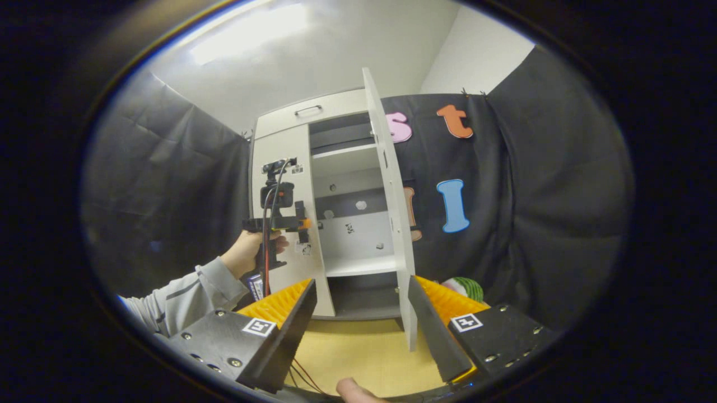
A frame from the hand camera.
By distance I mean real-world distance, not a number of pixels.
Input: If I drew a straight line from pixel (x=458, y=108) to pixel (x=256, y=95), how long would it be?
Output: About 180 cm
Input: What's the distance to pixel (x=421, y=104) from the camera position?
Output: About 80 cm
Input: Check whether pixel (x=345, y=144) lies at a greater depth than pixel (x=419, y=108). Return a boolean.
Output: False
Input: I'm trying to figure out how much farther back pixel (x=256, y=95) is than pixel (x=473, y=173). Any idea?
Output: About 58 cm
